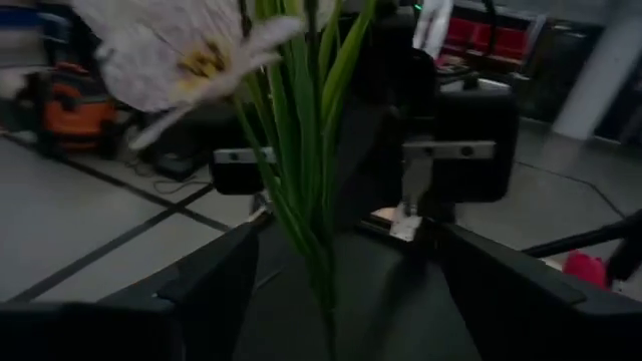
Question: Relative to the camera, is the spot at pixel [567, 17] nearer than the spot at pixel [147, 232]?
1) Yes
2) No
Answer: 2

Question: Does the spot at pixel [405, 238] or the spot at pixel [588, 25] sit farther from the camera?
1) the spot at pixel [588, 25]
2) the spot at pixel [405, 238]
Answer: 1

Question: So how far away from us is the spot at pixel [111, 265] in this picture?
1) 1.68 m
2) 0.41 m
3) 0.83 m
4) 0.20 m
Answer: 1

